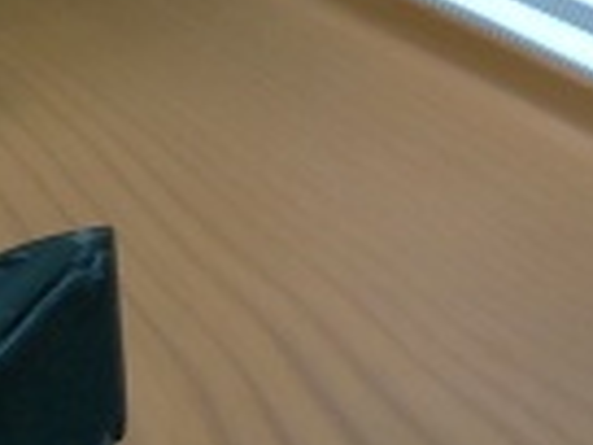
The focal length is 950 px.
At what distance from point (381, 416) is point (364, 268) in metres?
0.038

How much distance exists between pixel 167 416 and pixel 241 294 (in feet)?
0.104

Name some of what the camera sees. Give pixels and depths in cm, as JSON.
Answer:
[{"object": "tray", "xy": [377, 285], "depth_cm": 20.3}]

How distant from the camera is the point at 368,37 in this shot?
0.873 feet

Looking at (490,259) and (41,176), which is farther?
(41,176)

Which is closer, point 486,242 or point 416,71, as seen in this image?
point 486,242

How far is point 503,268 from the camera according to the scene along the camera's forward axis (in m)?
0.198

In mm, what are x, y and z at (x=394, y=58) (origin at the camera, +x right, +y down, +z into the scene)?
(27, -45, 257)

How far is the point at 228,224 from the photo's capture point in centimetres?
22.7

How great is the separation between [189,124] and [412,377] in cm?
10.5

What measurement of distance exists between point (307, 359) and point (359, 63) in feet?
0.321

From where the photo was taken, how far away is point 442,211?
21.3 cm

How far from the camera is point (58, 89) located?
28.4cm

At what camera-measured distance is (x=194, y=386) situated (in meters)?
0.197

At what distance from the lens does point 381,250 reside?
0.688 ft

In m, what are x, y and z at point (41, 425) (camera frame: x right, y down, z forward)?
(-0.020, 0.016, 0.078)

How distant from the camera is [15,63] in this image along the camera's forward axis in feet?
0.983
